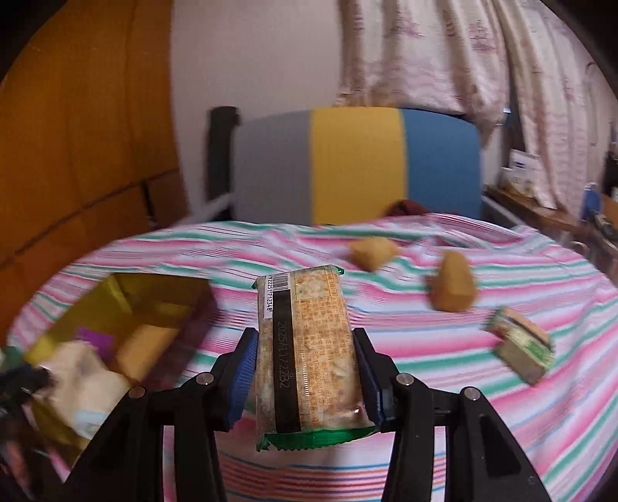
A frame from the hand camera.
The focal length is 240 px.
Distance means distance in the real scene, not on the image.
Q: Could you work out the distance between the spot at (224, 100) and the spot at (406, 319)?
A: 1369 mm
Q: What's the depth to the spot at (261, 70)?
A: 898 mm
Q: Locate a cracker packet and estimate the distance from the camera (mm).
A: (307, 348), 104 mm
